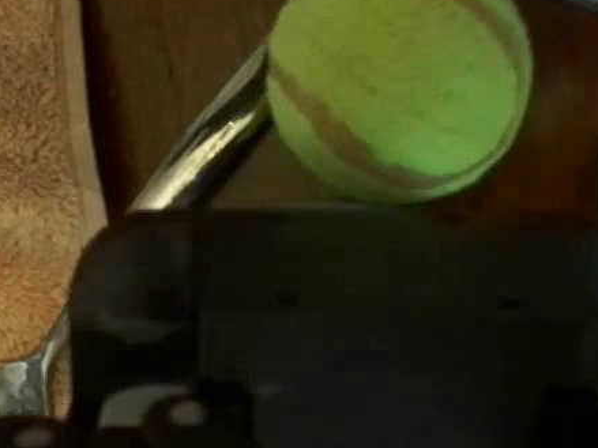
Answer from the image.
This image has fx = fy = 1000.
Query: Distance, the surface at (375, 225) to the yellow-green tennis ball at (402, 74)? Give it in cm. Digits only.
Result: 5.0
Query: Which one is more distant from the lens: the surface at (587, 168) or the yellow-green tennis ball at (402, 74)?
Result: surface at (587, 168)
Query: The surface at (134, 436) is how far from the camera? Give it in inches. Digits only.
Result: 4.9
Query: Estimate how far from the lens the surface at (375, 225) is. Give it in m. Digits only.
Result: 0.166
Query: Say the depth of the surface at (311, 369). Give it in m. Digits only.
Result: 0.143
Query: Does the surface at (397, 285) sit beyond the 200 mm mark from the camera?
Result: nope
